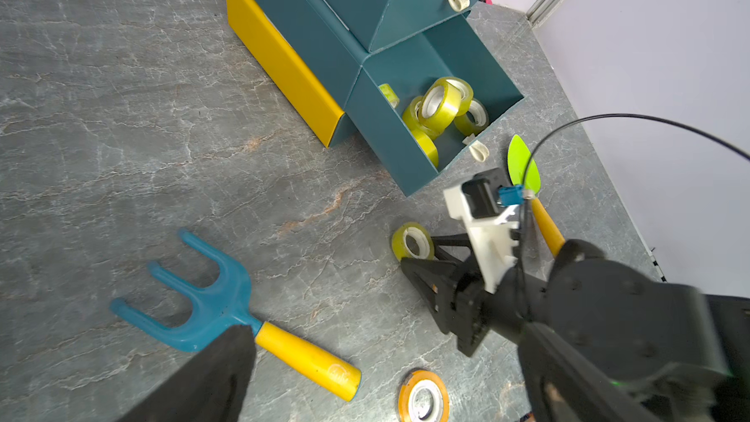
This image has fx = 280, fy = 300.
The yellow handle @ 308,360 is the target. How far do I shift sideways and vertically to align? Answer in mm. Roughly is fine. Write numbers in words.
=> Sixty-four millimetres to the left, one hundred fifty-seven millimetres down.
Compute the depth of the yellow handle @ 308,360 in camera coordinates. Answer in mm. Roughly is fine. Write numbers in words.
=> Two hundred forty-eight millimetres.
